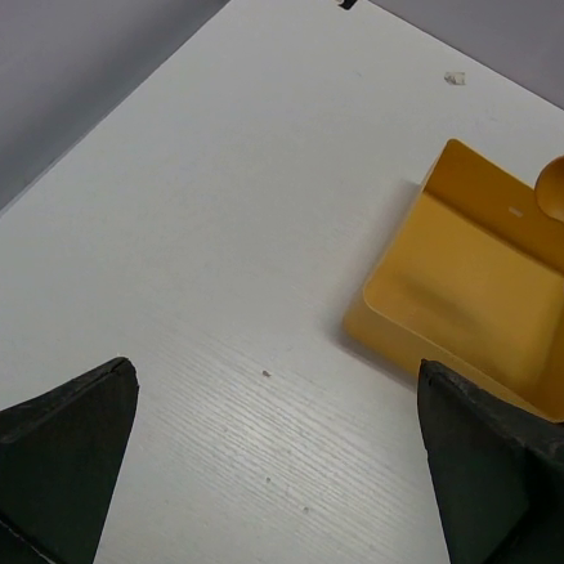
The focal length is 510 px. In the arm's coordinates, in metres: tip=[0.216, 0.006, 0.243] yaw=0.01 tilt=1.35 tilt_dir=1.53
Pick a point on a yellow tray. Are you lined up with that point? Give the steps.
Yellow tray: pixel (464, 292)
Where the gripper would land if lowered vertically: (205, 482)
Offset right in the picture ≈ 0.223 m
Offset up in the picture ≈ 0.177 m
Picture right, in the arm's axes = (cos(yaw), sin(yaw)) = (cos(0.01), sin(0.01)) = (1.000, 0.010)
Picture up, in the arm's axes = (-sin(yaw), cos(yaw)) = (-0.010, 1.000)
Move = offset right × picture right + offset up × picture up = 0.223 × (1.000, 0.010) + 0.177 × (-0.010, 1.000) = (0.221, 0.179) m
Goal = tip + move = (0.216, 0.006) + (0.221, 0.179) = (0.437, 0.185) m
Length of the move = √(0.221² + 0.179²) = 0.284 m
Lined up (within 0.02 m)? 0.284 ≥ 0.02, so no
